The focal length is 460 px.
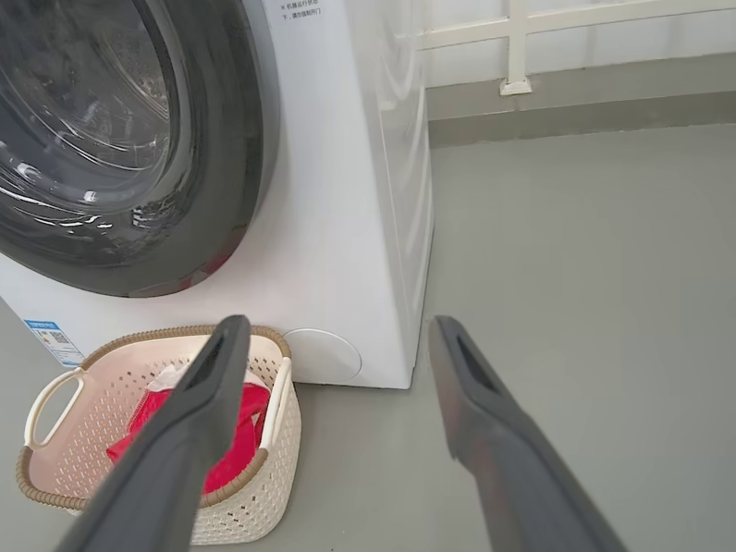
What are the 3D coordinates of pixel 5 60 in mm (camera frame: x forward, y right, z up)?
(456, -390, 233)

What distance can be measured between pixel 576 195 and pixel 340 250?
2.280 ft

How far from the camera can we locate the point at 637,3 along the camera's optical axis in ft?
3.842

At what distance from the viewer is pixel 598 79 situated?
4.157 ft

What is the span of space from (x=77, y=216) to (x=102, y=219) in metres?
0.039

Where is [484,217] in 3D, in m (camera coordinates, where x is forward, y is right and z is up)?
(0.978, 0.234, 0.118)

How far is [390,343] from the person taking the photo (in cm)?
57.0

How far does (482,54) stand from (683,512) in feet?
3.903

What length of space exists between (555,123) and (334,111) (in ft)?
3.188

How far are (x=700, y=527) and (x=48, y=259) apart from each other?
778 millimetres

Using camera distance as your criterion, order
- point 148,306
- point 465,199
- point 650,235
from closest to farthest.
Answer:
point 148,306 < point 650,235 < point 465,199

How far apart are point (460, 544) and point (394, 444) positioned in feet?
0.465

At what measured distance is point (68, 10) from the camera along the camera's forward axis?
39.4 centimetres

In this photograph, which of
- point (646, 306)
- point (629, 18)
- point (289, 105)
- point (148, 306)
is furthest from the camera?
point (629, 18)

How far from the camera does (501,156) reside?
3.877 feet

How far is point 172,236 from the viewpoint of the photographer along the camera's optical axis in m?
0.453

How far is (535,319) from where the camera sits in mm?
733

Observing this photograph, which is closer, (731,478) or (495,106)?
(731,478)

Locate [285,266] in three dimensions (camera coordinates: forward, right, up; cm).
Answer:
(51.6, -9.7, 0.9)

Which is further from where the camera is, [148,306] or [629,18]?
[629,18]

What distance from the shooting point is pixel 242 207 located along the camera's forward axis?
413 millimetres

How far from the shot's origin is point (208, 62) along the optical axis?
33.8cm

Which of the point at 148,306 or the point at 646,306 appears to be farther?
the point at 646,306
